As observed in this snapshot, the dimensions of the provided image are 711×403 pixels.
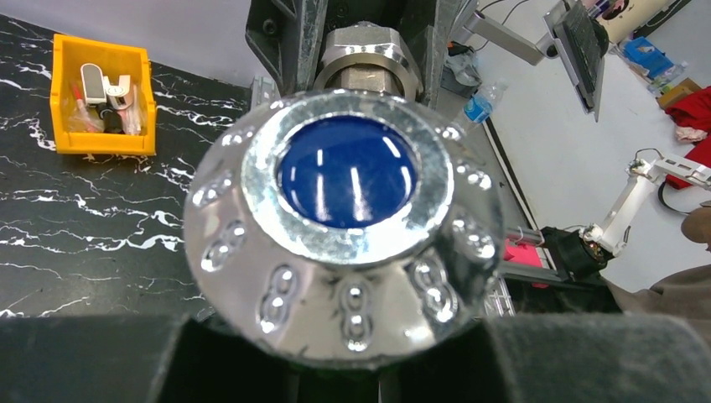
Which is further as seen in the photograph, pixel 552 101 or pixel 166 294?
pixel 552 101

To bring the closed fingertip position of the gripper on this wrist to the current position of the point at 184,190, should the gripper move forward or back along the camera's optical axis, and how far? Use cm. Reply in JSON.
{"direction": "forward", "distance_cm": 42.0}

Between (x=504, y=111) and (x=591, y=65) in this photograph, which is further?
(x=504, y=111)

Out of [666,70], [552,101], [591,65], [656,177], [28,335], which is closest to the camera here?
[28,335]

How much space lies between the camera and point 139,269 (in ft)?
1.567

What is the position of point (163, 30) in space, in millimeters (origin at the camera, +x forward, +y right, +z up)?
(677, -351, 329)

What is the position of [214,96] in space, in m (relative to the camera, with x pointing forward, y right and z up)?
(0.708, -0.264, 0.213)

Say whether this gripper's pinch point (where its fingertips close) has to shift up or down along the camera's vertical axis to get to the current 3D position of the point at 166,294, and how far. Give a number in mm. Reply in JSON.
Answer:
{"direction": "down", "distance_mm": 100}

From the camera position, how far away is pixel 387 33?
0.124 meters

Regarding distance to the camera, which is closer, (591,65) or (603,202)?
(591,65)

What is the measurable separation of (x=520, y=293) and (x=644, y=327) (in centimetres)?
90.5

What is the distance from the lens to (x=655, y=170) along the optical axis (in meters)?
0.916

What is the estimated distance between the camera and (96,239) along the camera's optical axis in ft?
1.551

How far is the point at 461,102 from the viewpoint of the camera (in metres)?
2.937

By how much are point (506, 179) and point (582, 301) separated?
1818mm

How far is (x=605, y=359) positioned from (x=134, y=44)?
854mm

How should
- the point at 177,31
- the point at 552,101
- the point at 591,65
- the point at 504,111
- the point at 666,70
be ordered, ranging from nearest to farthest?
the point at 591,65, the point at 177,31, the point at 666,70, the point at 552,101, the point at 504,111

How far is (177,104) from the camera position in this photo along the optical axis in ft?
2.148

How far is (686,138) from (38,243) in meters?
2.383

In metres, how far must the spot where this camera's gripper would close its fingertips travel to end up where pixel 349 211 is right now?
0.107

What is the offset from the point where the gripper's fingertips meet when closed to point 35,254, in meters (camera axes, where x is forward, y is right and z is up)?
(0.284, -0.377, -0.043)

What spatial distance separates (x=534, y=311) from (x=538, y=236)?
0.657ft

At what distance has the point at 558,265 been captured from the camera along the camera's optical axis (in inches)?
35.19

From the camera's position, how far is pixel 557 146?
7.638 ft

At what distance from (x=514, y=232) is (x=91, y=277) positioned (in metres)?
0.858

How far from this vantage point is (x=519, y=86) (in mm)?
2691

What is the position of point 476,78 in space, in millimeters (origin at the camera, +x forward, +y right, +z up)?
(2942, 1042, 1031)
